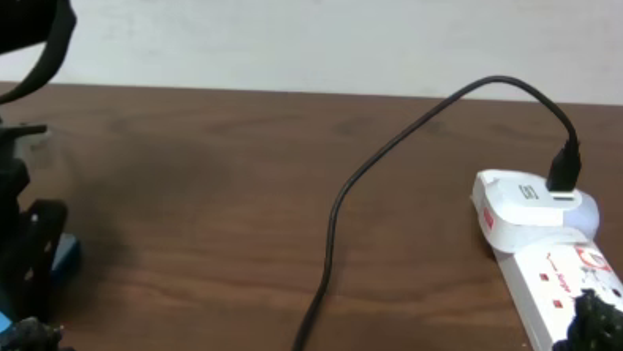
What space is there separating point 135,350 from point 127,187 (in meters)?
0.177

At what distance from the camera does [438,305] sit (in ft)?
1.097

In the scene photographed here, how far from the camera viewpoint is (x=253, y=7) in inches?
22.41

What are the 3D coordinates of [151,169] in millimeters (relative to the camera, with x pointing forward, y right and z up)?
(462, -146, 5)

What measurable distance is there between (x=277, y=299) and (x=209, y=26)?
14.43 inches

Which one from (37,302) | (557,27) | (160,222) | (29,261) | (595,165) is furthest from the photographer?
(557,27)

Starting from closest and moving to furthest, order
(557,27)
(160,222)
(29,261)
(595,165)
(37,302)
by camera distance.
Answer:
(29,261) → (37,302) → (160,222) → (595,165) → (557,27)

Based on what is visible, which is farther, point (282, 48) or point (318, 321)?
point (282, 48)

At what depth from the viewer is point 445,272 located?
1.184 feet

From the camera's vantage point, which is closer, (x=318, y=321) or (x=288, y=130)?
(x=318, y=321)

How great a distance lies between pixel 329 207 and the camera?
0.423 metres

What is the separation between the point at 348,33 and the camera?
0.581m

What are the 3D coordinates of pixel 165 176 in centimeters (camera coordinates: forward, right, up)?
(45.3, -13.1, -0.1)

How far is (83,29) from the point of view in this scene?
59.0cm

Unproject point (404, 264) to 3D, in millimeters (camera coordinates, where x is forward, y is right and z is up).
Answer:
(367, 65, -63)

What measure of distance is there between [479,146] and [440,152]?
45 mm

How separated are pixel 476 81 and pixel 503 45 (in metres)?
0.049

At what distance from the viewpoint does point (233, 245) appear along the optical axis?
376 mm

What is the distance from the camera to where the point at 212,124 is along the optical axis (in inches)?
21.28

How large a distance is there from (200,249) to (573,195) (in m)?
0.256

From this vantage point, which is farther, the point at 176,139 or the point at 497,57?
the point at 497,57

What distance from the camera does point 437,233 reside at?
0.399 m

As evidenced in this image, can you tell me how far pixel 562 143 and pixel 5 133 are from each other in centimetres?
49.9
